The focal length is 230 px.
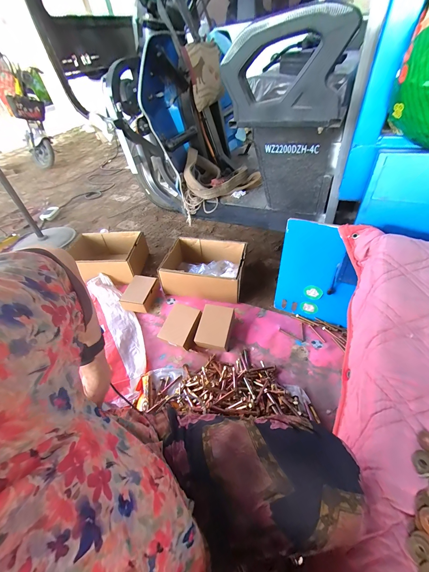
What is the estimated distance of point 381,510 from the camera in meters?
0.284

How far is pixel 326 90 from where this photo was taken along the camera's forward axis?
1.893ft

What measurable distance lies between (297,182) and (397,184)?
0.425 meters

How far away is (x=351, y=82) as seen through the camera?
2.105 feet

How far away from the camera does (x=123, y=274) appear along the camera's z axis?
121.0 cm

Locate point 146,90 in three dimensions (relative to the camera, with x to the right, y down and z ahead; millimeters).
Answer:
(-281, -813, 963)

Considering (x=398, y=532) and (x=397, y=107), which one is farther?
(x=397, y=107)

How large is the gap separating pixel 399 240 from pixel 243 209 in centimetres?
70.1

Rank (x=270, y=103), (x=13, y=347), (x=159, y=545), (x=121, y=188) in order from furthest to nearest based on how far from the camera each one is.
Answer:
(x=121, y=188) → (x=270, y=103) → (x=159, y=545) → (x=13, y=347)

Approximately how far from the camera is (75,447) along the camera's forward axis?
18.1 cm

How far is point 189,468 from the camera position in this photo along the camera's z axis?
1.106ft

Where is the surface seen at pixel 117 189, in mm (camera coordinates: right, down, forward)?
(-955, -955, 2285)

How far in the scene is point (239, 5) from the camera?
1.889 metres

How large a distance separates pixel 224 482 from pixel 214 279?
2.665ft

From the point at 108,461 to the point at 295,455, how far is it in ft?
0.688

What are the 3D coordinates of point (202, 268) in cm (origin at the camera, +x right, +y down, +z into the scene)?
(-6.4, -9.1, 120.0)

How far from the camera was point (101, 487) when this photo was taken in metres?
0.181

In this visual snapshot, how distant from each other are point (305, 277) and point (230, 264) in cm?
45.7

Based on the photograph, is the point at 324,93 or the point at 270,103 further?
the point at 270,103

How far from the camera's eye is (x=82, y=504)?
16.2 centimetres

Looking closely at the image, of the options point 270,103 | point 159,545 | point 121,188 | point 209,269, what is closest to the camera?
point 159,545

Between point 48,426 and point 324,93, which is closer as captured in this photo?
point 48,426

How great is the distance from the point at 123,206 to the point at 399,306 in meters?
2.043
